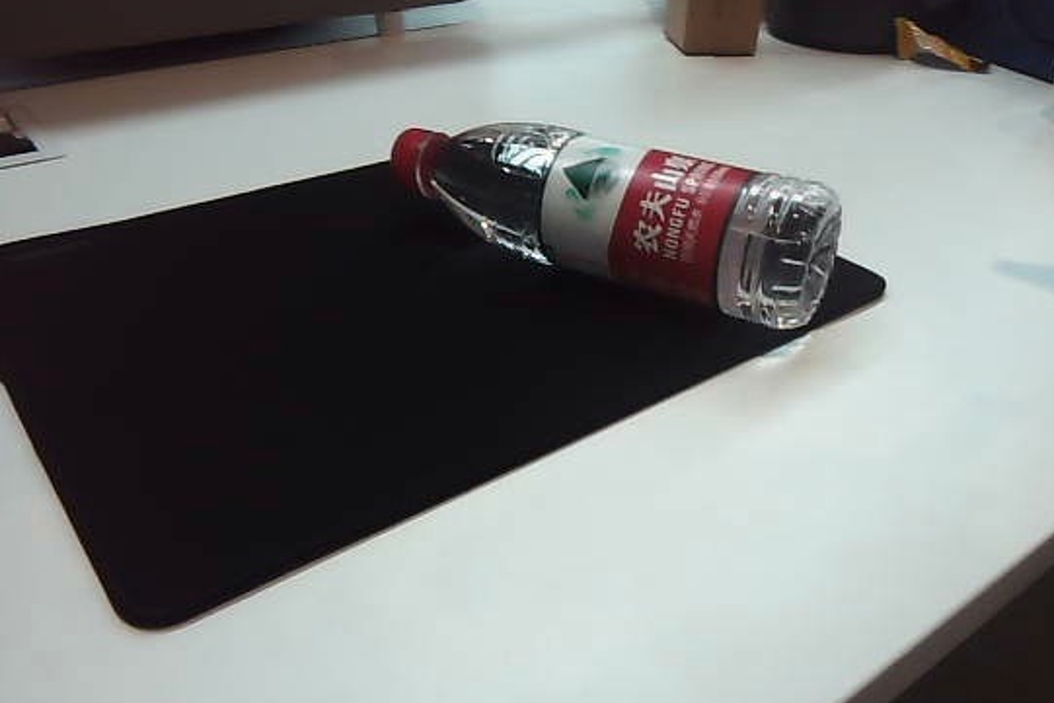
open gripper how much for the bottle?
That'd be about 5.8 cm.
Estimate the camera's range to the bottle.
The bottle sits about 36.5 cm away.
